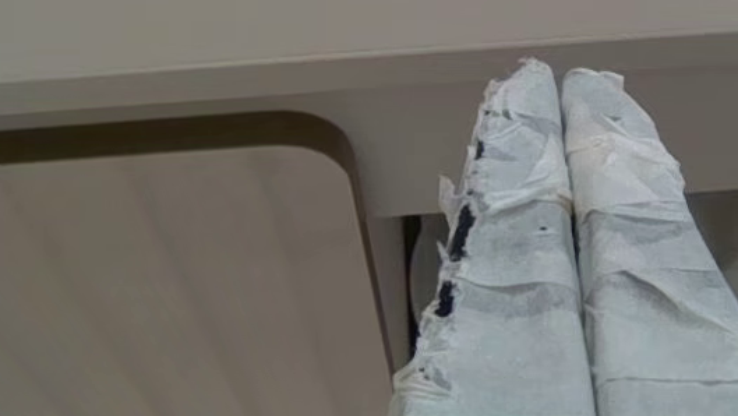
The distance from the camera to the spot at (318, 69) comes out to 28.2 centimeters.
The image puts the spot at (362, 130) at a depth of 30.7 centimeters.
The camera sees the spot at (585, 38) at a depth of 27.4 centimeters.
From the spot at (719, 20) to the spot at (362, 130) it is 12.2 centimeters.
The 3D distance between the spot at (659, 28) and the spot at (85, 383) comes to 30.3 centimeters.
